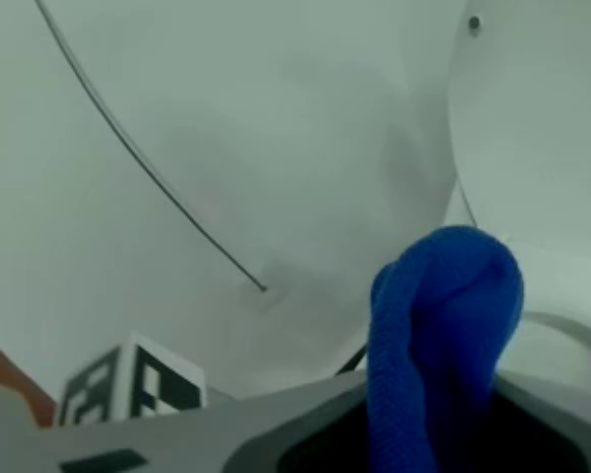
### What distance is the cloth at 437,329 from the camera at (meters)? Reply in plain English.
From the lens, the cloth at 437,329 is about 0.075 m away.

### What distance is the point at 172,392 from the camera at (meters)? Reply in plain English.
From the lens, the point at 172,392 is about 0.176 m away.

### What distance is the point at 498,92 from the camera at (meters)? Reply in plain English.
From the lens, the point at 498,92 is about 0.281 m away.

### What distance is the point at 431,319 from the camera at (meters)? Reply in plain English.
From the lens, the point at 431,319 is about 0.077 m away.

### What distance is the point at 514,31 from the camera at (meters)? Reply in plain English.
From the lens, the point at 514,31 is about 0.234 m away.

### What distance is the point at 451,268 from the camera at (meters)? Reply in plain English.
From the lens, the point at 451,268 is about 0.073 m away.

